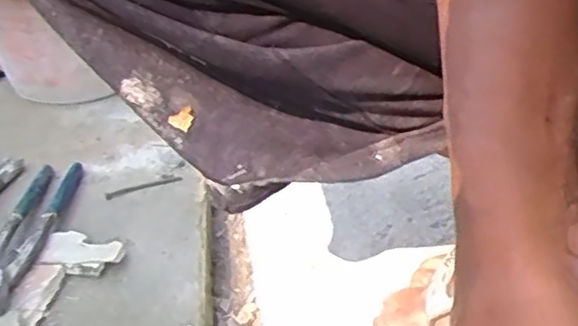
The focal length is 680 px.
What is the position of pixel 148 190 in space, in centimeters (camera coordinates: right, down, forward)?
(-13.5, 2.6, 67.2)

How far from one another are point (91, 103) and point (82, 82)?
0.098 feet

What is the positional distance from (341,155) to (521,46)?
17.5cm

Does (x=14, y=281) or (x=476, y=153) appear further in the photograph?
(x=14, y=281)

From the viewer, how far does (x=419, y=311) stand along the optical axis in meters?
0.454

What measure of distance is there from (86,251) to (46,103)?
0.310m

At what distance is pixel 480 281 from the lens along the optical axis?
228 millimetres

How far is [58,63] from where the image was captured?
0.799 metres

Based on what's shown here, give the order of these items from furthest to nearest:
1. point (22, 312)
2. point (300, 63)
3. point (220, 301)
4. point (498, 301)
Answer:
point (220, 301), point (22, 312), point (300, 63), point (498, 301)

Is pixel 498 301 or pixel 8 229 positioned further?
pixel 8 229

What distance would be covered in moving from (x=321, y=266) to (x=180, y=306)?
0.118 m

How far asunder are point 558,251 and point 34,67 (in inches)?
27.65

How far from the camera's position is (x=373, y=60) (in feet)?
1.119

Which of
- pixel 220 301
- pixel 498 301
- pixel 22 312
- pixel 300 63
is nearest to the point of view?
pixel 498 301

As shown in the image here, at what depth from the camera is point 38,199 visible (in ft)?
2.114

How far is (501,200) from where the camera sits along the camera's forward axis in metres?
0.230

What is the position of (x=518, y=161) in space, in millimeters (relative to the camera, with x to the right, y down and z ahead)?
(79, -1, 230)

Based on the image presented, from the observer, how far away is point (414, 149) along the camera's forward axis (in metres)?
0.388

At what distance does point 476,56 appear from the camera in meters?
0.238

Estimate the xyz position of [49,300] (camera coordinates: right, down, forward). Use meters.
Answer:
(-0.181, 0.104, 0.538)

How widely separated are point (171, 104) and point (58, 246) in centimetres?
25.1

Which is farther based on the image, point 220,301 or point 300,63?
point 220,301

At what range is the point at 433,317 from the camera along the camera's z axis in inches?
17.45
